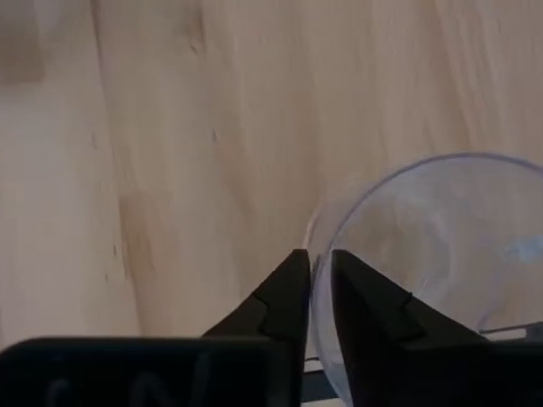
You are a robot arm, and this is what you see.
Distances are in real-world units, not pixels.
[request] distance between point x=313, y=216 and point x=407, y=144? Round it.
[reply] ~6 centimetres
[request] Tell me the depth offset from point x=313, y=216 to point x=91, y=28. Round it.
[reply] ~15 centimetres
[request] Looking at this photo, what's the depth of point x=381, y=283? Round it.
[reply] ~8 centimetres
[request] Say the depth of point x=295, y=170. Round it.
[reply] ~17 centimetres
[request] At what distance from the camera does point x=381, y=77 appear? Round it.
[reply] ~17 centimetres
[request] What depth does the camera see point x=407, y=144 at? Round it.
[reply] ~17 centimetres
